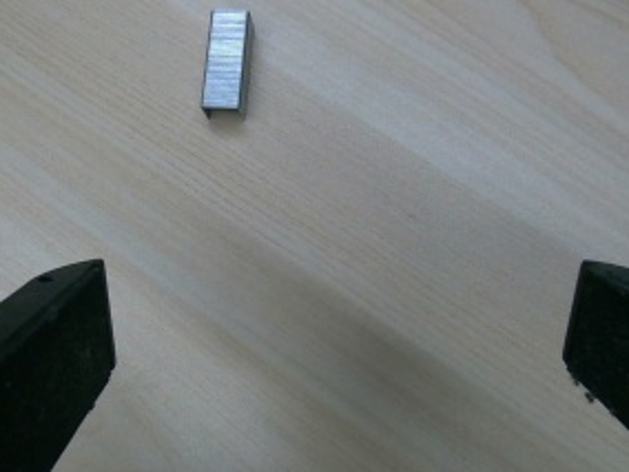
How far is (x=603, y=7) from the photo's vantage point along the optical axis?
16.3cm

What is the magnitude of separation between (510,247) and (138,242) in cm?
11.8

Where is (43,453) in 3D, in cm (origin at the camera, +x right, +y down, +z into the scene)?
(-4.0, 3.2, 6.8)

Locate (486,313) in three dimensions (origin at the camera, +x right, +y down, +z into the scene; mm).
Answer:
(52, 24, 147)

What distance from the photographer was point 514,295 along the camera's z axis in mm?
148

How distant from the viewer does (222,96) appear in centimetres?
15.1

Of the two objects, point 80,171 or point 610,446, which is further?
point 80,171

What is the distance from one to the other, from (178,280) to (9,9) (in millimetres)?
119

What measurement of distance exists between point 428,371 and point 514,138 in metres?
0.078

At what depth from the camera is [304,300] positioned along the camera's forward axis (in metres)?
0.150

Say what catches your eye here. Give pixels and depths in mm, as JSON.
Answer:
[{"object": "pale wood-grain counter", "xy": [448, 149], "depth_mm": 157}]

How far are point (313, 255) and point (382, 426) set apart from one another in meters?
0.055

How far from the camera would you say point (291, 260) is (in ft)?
0.499

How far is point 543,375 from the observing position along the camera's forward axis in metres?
0.144

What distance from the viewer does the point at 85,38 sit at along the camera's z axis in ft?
0.553

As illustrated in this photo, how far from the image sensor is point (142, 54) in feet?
0.547

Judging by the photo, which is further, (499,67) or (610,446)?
(499,67)
